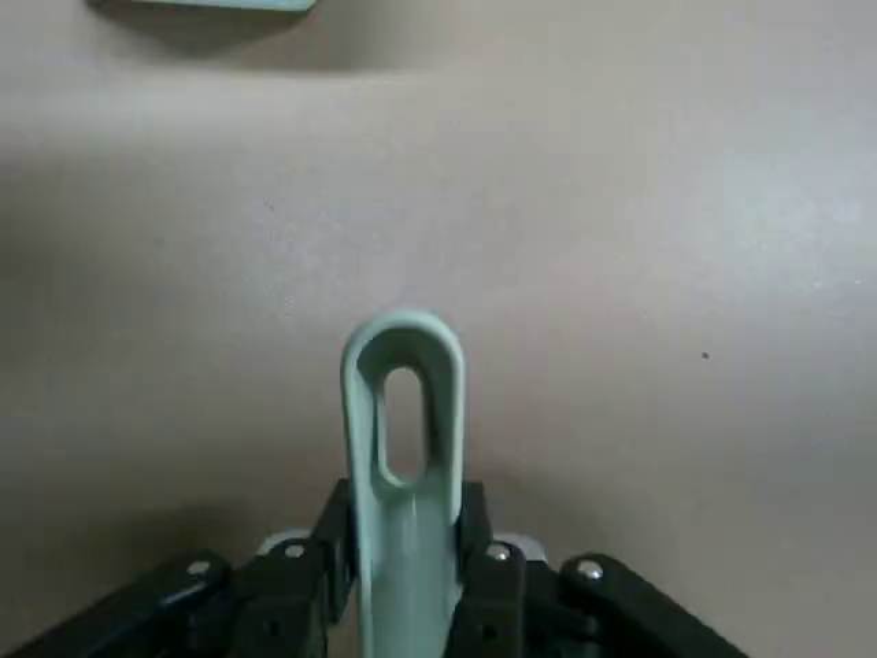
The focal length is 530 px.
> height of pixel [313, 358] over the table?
0.0 cm
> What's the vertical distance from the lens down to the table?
25.2 cm
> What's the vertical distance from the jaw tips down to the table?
8.9 cm
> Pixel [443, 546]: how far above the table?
9.4 cm
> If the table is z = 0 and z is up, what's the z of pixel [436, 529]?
9.5 cm
